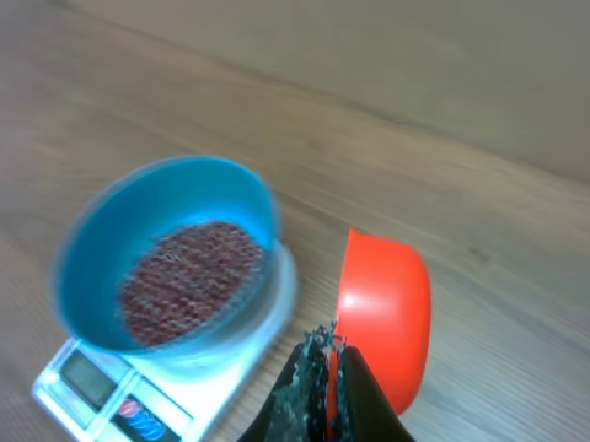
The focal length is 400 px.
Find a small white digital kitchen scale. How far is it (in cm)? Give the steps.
Position in the image: (117, 398)
Edges: (59, 423), (288, 319)
Size in pixels = sqrt((288 - 59)^2 + (423 - 319)^2) = 252 px
Physical size ≈ 19.9 cm
Distance = focal length * physical size / size in pixels = 400 * 19.9 / 252 = 31.6 cm
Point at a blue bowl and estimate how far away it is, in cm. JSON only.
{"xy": [186, 190], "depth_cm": 35.8}
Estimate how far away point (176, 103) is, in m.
0.575
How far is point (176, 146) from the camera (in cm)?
51.7
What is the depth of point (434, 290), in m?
0.353
